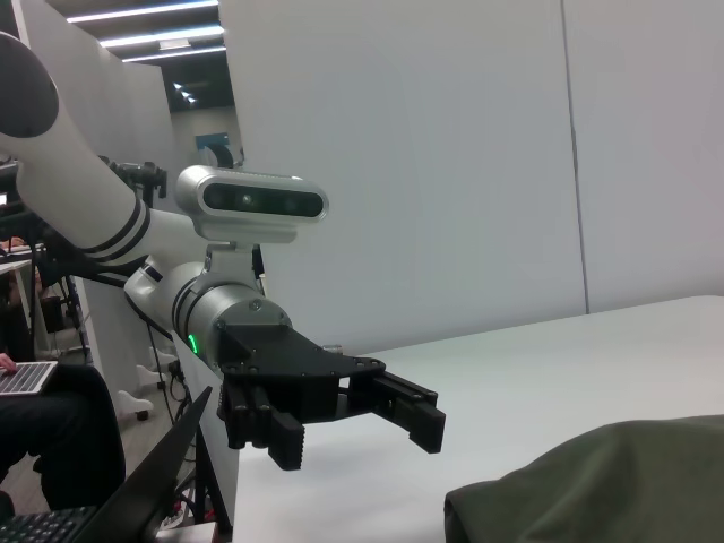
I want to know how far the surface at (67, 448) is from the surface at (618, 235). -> 57.0 in
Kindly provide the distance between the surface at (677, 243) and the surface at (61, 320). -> 201.4 in
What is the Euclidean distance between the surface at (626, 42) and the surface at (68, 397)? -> 58.6 in
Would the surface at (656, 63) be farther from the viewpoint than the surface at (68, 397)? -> No
